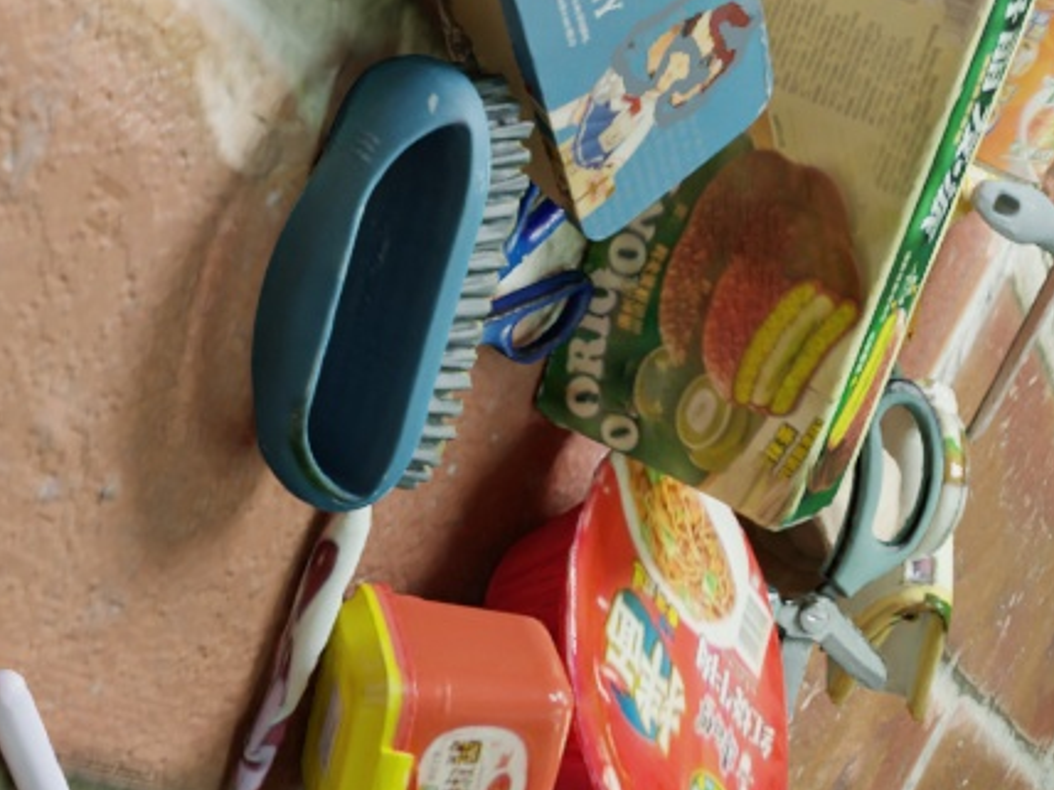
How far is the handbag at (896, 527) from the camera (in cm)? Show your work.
Edge pixels: (928, 382), (883, 690)
Actual size across the line of sight ≈ 16.6 cm
Apparent size = √((928 − 883)² + (690 − 382)²) = 311 px
Focal length ≈ 2260 px
Depth = focal length × actual size ÷ apparent size = 2260 × 16.6 ÷ 311 = 120.6 cm
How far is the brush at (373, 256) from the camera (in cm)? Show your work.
Edge pixels: (451, 62), (315, 508)
Actual size across the line of sight ≈ 13.7 cm
Apparent size = √((451 − 315)² + (508 − 62)²) = 466 px
Depth = focal length × actual size ÷ apparent size = 2260 × 13.7 ÷ 466 = 66.4 cm
